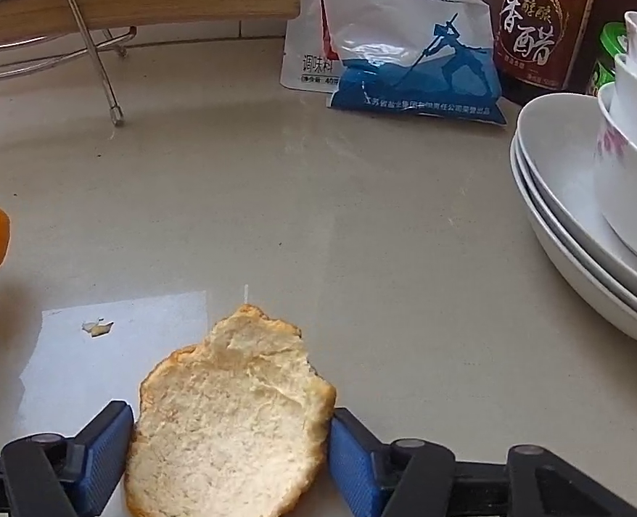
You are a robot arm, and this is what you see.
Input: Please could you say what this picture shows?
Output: The picture shows a gripper holding a pale, bread-like piece over a kitchen-style counter with dishes and packets around it.
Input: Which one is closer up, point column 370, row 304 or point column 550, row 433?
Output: point column 550, row 433
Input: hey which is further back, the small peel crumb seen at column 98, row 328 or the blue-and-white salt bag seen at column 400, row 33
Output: blue-and-white salt bag
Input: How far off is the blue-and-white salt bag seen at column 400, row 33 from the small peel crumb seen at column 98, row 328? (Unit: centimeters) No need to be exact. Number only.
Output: 24
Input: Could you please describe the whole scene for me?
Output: A two-fingered gripper is holding a rough, bread-like piece with a pale face and a golden-brown edge above a light countertop. A white sheet with a small crumb on it lies at the lower left, and stacked white dishes stand on the right. Along the back are seasoning packets, a dark bottle with a label, and a wooden item on metal legs.
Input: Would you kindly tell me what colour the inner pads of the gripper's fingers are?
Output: The inner pads of the gripper's fingers are blue.
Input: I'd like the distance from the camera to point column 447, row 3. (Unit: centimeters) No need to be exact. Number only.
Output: 32
